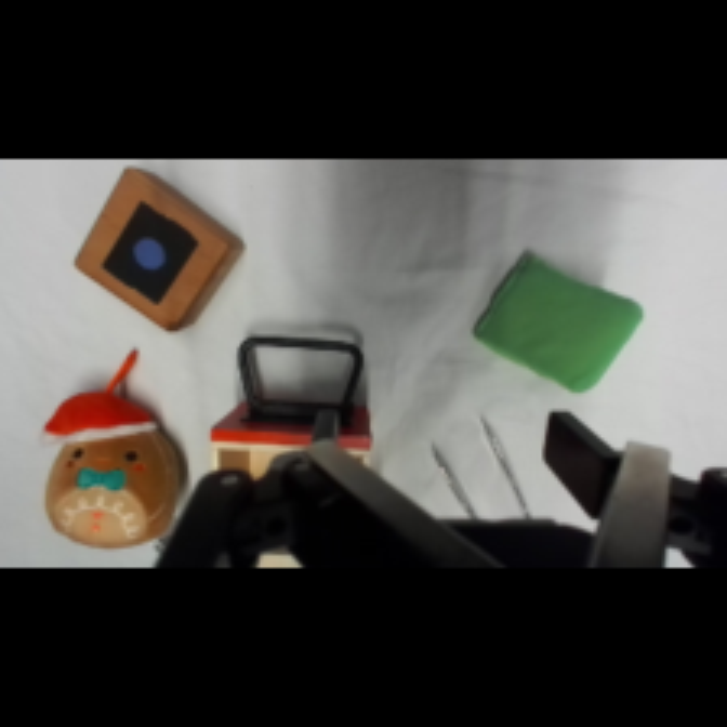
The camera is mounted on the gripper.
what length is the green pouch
10.6cm.

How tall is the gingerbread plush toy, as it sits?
7.7cm.

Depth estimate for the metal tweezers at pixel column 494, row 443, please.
39.0cm.

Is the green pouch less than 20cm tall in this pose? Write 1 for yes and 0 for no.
1

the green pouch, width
7.4cm.

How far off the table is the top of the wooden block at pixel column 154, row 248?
3.9cm.

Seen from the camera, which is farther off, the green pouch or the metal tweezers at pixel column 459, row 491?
The metal tweezers.

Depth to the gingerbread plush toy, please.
32.5cm.

